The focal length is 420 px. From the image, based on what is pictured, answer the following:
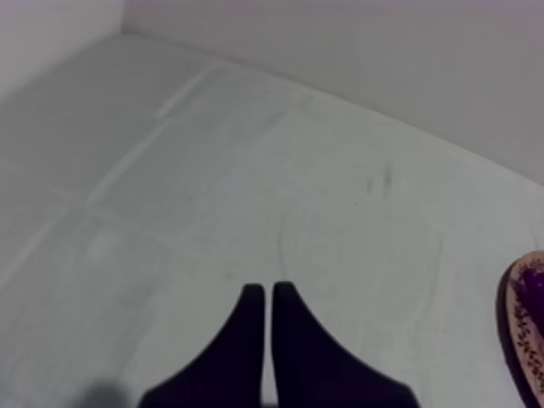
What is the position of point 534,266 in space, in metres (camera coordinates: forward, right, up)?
(0.444, 0.327, -0.077)

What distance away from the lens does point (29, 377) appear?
0.24m

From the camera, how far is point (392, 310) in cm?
36.7

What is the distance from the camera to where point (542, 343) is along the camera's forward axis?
0.35 m

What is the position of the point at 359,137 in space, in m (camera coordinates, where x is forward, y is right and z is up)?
(0.591, 0.126, 0.096)

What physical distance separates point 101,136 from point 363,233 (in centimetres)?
31.5

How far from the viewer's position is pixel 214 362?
78 mm

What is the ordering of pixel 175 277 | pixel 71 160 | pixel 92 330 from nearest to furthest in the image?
pixel 92 330
pixel 175 277
pixel 71 160

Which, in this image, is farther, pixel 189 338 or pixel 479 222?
pixel 479 222

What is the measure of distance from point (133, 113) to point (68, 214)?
191 mm

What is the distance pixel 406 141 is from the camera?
615mm

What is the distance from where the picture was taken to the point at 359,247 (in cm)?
41.9

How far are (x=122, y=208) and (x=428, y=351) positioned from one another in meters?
0.31

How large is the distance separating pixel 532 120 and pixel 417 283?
0.41 meters

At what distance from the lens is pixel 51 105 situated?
0.48m

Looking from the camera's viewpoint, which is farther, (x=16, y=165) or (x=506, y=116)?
(x=506, y=116)

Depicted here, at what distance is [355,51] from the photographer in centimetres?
61.7

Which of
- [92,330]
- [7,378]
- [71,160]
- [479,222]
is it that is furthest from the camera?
[479,222]

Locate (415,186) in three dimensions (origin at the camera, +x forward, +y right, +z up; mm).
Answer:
(531, 189, 24)

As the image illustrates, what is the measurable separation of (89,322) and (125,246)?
83 millimetres

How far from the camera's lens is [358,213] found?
0.46 m

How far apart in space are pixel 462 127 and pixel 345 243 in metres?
0.36

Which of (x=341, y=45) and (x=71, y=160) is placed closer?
(x=71, y=160)
